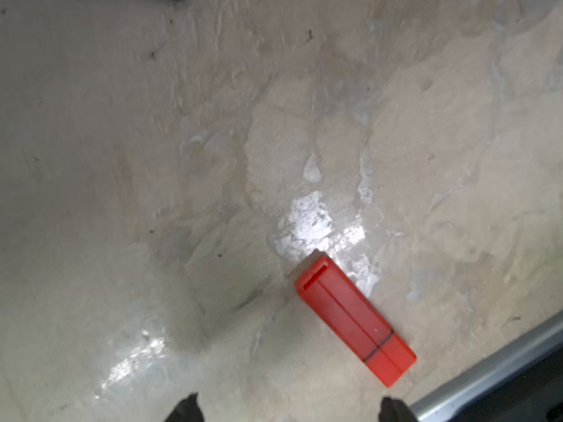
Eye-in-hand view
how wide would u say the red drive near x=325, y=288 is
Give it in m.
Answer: I'd estimate 0.016 m.
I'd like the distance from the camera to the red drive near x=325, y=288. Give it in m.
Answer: 0.126 m or so.
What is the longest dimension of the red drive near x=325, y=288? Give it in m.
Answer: Around 0.054 m long.
